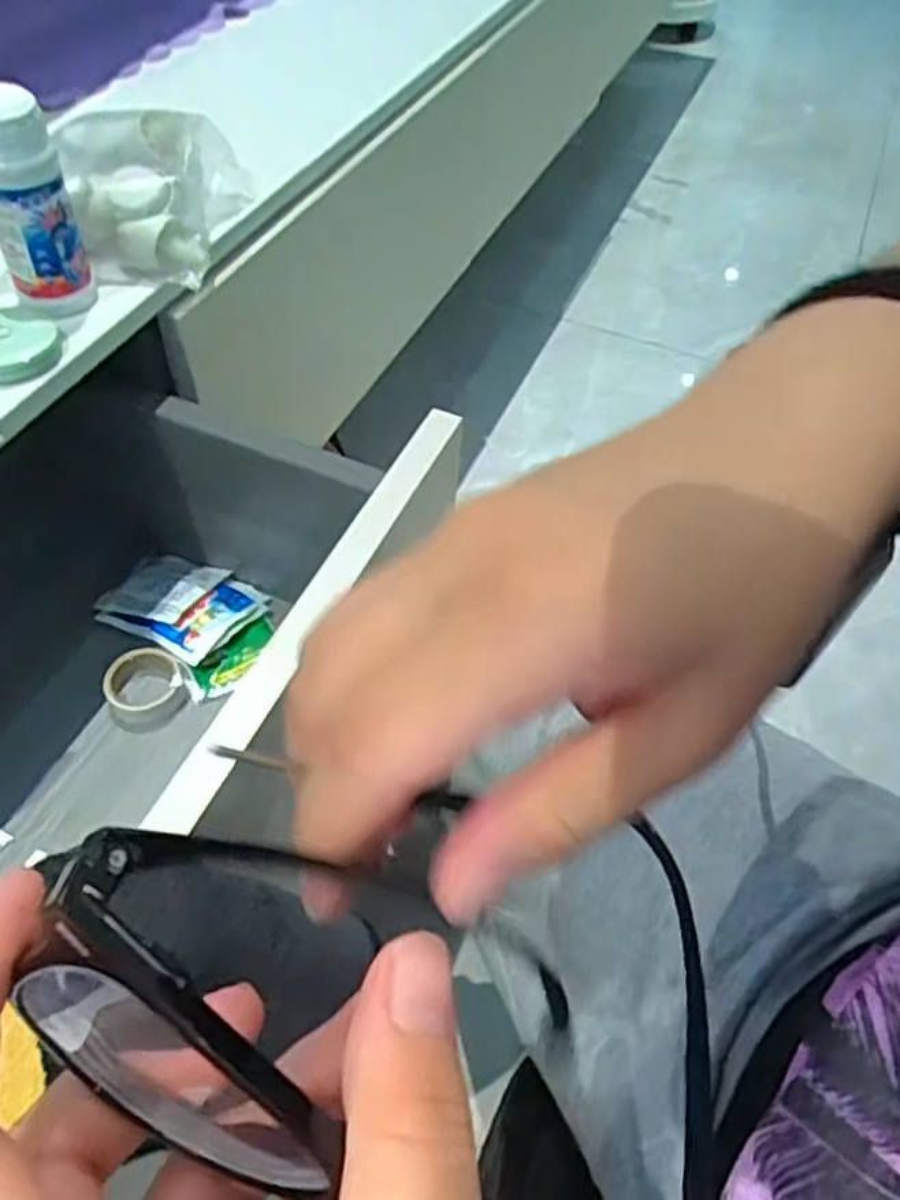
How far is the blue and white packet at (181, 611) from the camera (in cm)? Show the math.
Opposite edges: (95, 617), (266, 604)
Physical size ≈ 11.9 cm
Apparent size = √((266 - 95)² + (617 - 604)²) = 171 px
Focal length ≈ 850 px
Depth = focal length × physical size / apparent size = 850 × 11.9 / 171 = 59.2 cm
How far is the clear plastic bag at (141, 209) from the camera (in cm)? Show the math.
Opposite edges: (68, 195), (253, 195)
Physical size ≈ 10.9 cm
Apparent size = 253 - 68 = 185 px
Depth = focal length × physical size / apparent size = 850 × 10.9 / 185 = 50.1 cm
